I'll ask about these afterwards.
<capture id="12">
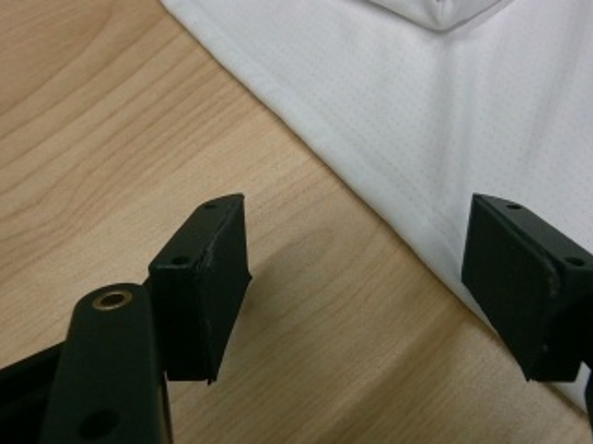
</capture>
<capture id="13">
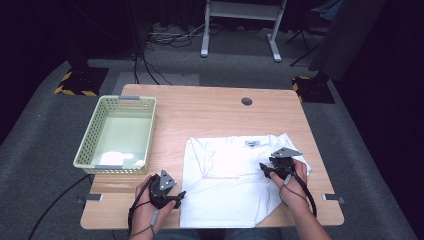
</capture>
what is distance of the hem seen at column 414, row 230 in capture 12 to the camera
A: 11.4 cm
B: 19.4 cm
A
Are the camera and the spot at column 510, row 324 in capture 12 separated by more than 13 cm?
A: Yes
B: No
B
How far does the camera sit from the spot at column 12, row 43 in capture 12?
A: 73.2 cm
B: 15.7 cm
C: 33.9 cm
B
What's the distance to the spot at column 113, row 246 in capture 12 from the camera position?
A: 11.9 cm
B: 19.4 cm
A
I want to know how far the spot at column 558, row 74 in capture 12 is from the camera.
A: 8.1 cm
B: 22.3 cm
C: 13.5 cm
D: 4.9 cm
C
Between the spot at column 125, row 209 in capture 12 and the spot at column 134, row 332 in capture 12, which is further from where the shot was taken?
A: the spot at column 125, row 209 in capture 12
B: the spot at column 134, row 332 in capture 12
A
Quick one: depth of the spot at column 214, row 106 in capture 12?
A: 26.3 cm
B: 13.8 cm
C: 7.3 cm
B
